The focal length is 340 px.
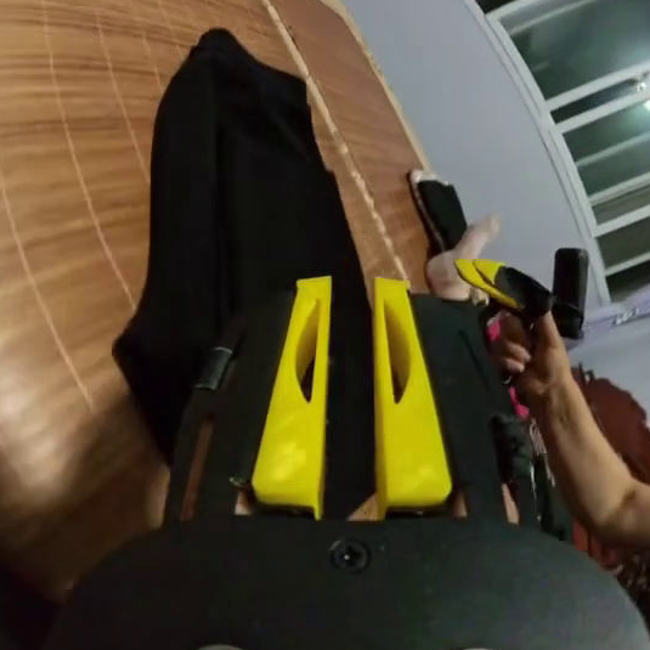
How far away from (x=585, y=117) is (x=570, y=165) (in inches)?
15.34

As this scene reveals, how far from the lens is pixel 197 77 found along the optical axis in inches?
13.61

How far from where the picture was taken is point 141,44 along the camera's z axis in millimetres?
324

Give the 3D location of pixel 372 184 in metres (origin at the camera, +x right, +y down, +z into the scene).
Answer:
(0.117, -0.351, 0.803)

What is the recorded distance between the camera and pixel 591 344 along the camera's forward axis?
2101 millimetres

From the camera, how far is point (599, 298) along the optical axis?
2032mm

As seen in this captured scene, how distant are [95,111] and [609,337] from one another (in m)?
2.95

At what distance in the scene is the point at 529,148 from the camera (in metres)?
1.85

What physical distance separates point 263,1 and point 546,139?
207.1 cm

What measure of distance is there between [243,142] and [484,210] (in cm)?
216.8

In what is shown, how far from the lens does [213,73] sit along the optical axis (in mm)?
359

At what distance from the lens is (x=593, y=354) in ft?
6.76

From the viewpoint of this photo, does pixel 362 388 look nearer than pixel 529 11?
Yes

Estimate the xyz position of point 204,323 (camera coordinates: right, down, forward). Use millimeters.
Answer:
(-117, 0, 322)

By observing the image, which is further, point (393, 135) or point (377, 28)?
point (377, 28)

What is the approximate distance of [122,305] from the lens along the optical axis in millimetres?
275

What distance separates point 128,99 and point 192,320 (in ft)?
0.90

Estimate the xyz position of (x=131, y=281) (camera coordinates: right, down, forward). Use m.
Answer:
(-0.179, -0.037, 0.287)

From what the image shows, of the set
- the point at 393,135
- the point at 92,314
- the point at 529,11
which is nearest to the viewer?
the point at 92,314

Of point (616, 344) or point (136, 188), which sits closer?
point (136, 188)

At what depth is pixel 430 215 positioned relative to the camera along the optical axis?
1042 mm

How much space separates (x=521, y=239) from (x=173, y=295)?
2.43m

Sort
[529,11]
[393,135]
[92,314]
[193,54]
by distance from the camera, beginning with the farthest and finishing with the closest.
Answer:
1. [529,11]
2. [393,135]
3. [193,54]
4. [92,314]
